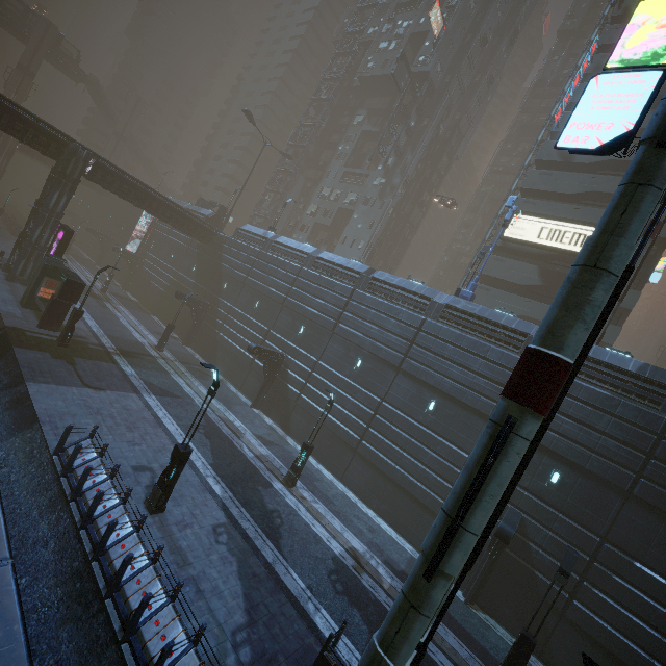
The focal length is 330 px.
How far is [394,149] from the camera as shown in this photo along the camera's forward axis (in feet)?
139

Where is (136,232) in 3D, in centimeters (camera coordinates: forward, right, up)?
(4769, -2809, 1438)

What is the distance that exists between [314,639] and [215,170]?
7660 cm

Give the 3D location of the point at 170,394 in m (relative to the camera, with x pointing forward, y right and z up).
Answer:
(21.33, -10.43, -3.97)

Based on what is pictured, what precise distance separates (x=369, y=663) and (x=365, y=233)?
42.1m

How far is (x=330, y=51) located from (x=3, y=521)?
291ft

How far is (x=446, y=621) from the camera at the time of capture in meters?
14.0

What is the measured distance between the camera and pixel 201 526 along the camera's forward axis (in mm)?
12281

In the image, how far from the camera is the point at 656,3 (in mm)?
7465

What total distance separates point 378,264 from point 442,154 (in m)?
18.1

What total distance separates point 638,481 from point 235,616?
54.9 ft

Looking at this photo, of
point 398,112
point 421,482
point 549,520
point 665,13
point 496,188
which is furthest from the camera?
point 496,188

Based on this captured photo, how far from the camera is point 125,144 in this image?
69250 mm

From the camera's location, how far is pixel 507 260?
101 feet

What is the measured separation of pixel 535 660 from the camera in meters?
14.4

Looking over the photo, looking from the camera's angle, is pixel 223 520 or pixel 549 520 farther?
pixel 549 520

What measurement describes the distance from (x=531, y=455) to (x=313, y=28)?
86.2 metres

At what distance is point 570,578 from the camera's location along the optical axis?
14.6 meters

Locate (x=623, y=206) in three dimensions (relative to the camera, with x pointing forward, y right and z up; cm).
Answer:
(622, 544, 236)

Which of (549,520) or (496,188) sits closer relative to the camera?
(549,520)

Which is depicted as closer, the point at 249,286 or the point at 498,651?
the point at 498,651

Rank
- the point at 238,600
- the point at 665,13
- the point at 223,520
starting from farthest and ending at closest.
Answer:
the point at 223,520
the point at 238,600
the point at 665,13

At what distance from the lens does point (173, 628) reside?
7.95m
